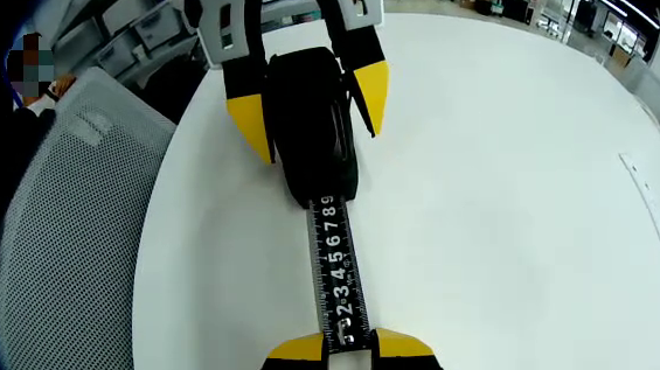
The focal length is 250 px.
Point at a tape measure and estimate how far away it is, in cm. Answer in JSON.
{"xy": [342, 313], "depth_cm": 12.1}
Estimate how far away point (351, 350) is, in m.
0.111
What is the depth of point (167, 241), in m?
0.161
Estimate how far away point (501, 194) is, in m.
0.162
